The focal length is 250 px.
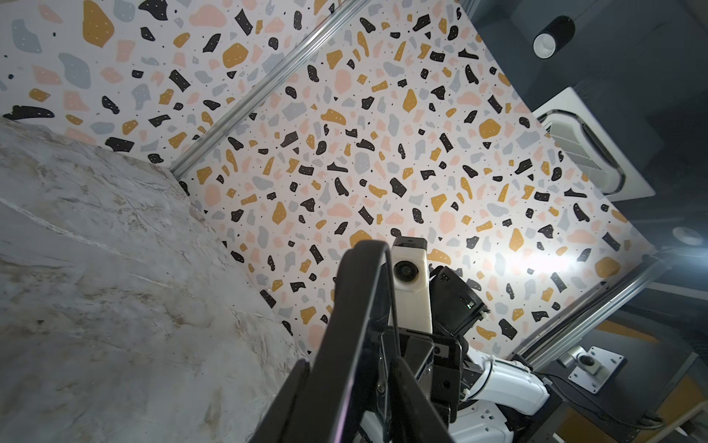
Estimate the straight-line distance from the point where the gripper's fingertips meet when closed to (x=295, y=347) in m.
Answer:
0.615

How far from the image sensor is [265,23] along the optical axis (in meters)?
0.575

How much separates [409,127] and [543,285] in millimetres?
585

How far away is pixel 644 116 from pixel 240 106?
8.896 feet

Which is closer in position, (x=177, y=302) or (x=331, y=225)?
(x=177, y=302)

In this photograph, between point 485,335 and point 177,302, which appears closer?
point 177,302

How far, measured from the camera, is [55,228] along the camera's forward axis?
0.331m

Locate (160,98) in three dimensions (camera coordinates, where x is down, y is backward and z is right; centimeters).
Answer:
(-27.6, -54.5, -41.4)

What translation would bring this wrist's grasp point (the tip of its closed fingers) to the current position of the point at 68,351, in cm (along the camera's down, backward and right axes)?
(6.5, -16.7, -29.6)

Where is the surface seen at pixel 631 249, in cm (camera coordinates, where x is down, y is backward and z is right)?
(4.0, -70.7, 80.6)

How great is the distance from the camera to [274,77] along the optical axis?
70.5cm

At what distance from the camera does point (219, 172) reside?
0.743 meters

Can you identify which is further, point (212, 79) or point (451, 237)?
point (451, 237)

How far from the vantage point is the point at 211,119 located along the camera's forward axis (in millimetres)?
686

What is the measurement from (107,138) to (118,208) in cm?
20.0

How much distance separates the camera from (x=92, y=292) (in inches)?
12.51

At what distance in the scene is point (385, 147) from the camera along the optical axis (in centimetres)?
74.4

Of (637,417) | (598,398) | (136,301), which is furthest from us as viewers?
(598,398)

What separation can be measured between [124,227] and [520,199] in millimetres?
957

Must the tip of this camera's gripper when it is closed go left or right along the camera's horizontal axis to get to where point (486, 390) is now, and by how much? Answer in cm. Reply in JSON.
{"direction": "right", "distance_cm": 19.8}

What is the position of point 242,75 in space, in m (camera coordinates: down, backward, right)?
(-0.383, -0.646, -0.277)

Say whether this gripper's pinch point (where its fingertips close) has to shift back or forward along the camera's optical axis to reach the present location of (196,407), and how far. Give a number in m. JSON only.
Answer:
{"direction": "forward", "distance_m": 0.242}

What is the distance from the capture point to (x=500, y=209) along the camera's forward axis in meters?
0.744

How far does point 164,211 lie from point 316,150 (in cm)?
40.9

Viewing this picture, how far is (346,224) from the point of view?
0.745m

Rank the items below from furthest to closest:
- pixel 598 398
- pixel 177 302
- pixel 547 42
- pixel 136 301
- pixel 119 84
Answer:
pixel 547 42 > pixel 598 398 > pixel 119 84 > pixel 177 302 > pixel 136 301

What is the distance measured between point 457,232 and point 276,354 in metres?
0.581
